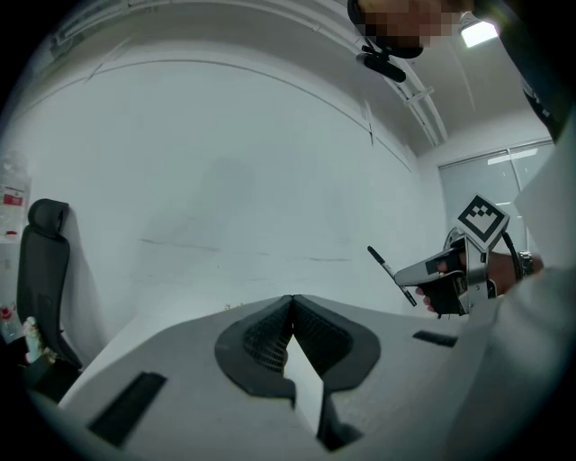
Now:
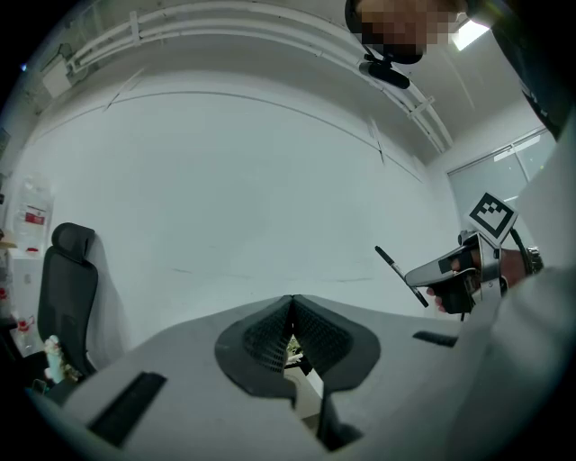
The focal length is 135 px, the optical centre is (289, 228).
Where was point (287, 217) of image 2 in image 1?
[261, 188]
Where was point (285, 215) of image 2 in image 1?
[259, 185]
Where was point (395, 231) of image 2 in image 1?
[378, 215]
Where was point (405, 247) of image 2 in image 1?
[388, 232]
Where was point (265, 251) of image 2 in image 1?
[234, 222]
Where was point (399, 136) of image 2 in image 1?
[393, 123]
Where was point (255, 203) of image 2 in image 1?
[226, 171]
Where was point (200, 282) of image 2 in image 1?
[165, 253]
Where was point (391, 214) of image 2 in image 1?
[375, 197]
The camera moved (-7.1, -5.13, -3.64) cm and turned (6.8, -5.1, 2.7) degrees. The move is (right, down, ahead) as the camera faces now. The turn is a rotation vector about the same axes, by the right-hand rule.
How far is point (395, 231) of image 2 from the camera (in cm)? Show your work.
Match in image 1: (378, 215)
Lens distortion: too large to triangulate
Estimated depth ≈ 90.8 cm
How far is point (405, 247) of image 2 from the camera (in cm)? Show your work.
Match in image 1: (388, 232)
Lens distortion: too large to triangulate
Estimated depth ≈ 92.7 cm
